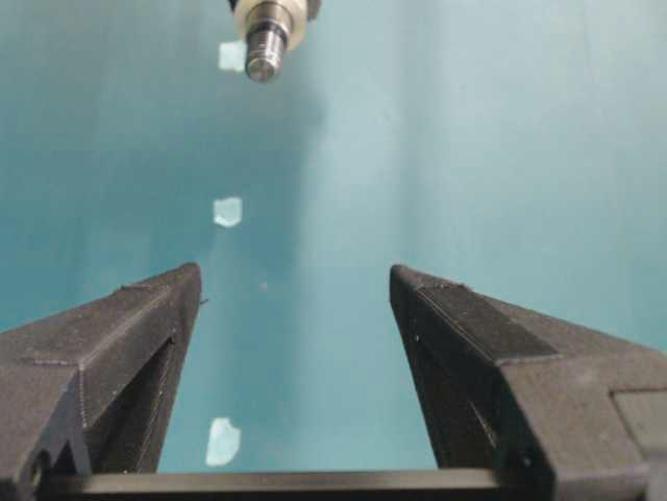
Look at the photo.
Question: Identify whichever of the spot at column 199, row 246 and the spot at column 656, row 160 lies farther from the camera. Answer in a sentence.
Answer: The spot at column 656, row 160 sits farther back.

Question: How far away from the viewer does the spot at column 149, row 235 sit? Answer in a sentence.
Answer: I'd estimate 290mm.

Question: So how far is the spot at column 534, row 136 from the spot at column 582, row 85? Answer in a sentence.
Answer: It's about 47mm.

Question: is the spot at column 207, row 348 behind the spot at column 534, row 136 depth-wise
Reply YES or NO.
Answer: NO

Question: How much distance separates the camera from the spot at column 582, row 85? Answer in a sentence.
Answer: Its depth is about 354mm.

